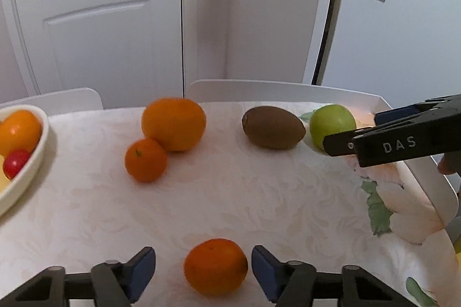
### What's the as-the-crow-flies distance from the cream bowl at pixel (32, 174) to the small orange at pixel (215, 267)? [inches] Leave out the unit.
7.4

### What's the range from the camera to the cream bowl at pixel (32, 174)? [inches] Leave out the unit.
8.2

### The small orange at pixel (215, 267) less wide than 2 in?
yes

### Looking at this photo, what's the depth of the small orange at pixel (215, 267)? [inches] Leave out the unit.
5.8

